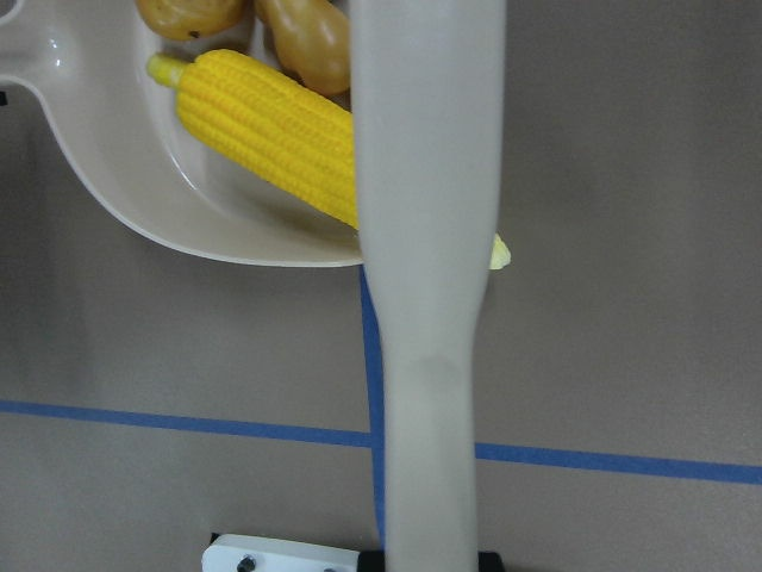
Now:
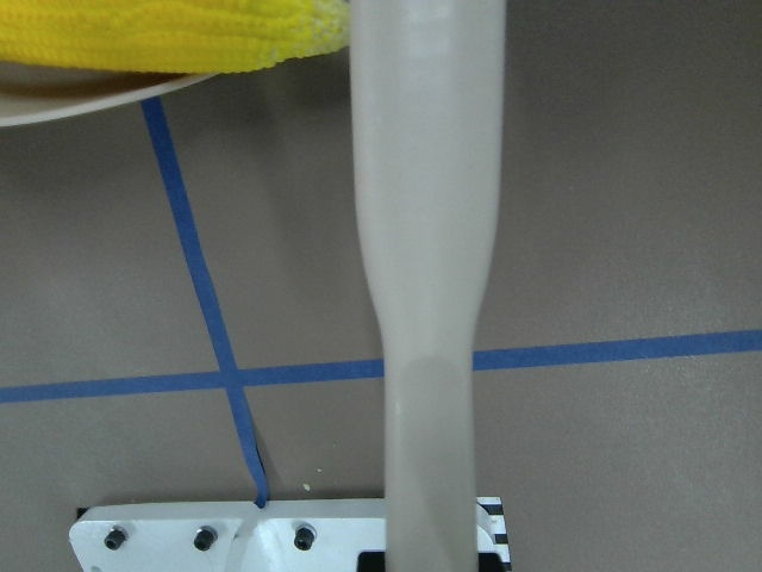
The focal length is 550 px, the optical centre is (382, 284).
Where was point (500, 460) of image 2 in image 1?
[613, 555]
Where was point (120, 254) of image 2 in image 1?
[307, 323]
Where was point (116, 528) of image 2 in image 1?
[247, 557]
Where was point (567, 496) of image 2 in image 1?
out of view
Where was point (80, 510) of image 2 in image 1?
[214, 535]
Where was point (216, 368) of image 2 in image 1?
[367, 430]
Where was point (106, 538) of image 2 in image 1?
[239, 564]
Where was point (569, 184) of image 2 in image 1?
[711, 324]
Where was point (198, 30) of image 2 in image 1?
hidden
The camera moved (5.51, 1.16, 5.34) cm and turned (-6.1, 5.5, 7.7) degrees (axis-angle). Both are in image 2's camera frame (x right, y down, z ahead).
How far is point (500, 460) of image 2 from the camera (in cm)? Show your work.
In image 1: (613, 555)
Lens distortion: small
With the camera's turn undone = (613, 555) rotated by (6.1, -5.5, -7.7) degrees = (573, 451)
Parallax in x = 573 - 500 = 73 px
Pixels from centre = 573 - 382 = 191 px
Depth = (focal length * move right - pixels from centre * move ahead) / parallax = (550 * 5.51 - 191 * 5.34) / 73 = (3030.5 - 1019.94) / 73 = 2010.56 / 73 = 27.5 cm
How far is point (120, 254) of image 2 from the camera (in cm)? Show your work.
In image 1: (307, 323)
Lens distortion: small
With the camera's turn undone = (307, 323) rotated by (6.1, -5.5, -7.7) degrees = (255, 278)
Parallax in x = 255 - 120 = 135 px
Pixels from centre = 255 - 382 = -127 px
Depth = (focal length * move right - pixels from centre * move ahead) / parallax = (550 * 5.51 - (-127) * 5.34) / 135 = (3030.5 - (-678.18)) / 135 = 3708.68 / 135 = 27.5 cm
